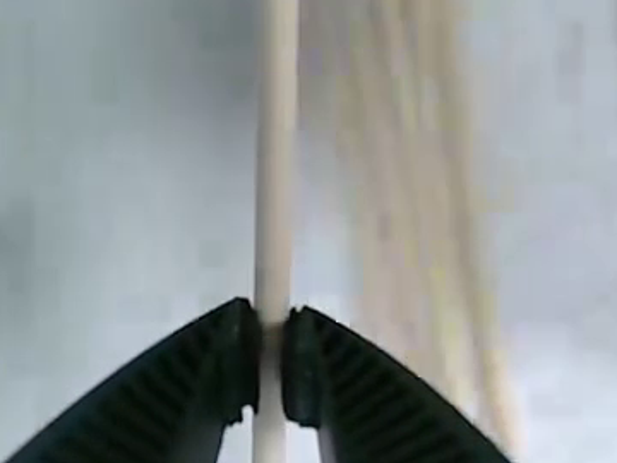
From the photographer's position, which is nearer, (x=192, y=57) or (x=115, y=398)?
(x=115, y=398)

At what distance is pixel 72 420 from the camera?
103mm

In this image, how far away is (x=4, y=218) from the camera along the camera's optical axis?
7.23 inches

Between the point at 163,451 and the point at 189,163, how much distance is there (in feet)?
0.33

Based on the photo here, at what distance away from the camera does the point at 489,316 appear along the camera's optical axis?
204 millimetres

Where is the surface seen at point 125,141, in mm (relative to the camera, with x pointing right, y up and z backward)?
(-44, 22, -186)

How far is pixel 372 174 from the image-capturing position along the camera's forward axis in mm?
198

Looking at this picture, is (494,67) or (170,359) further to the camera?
(494,67)

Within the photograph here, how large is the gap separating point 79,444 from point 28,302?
9.5cm

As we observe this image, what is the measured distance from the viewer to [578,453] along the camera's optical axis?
20.5 centimetres

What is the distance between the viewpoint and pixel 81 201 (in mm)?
186

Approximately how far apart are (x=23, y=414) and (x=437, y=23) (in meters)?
0.14

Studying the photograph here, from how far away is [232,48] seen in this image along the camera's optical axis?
0.622 ft

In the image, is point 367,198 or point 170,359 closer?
point 170,359

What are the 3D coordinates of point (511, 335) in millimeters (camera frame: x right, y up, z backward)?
(53, -27, -204)

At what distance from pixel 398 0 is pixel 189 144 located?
0.214 ft

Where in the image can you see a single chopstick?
(278,108)

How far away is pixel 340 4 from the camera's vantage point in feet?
0.64
